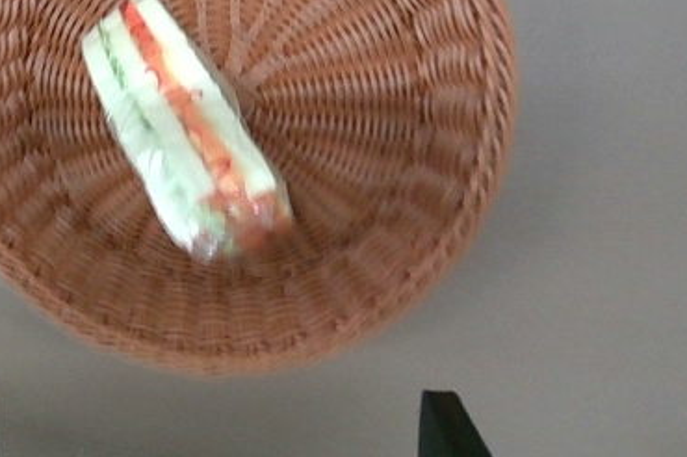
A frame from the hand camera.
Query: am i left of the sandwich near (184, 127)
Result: nope
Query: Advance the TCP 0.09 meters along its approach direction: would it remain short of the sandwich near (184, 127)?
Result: yep
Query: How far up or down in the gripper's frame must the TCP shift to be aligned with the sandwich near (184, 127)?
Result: 0.045 meters up
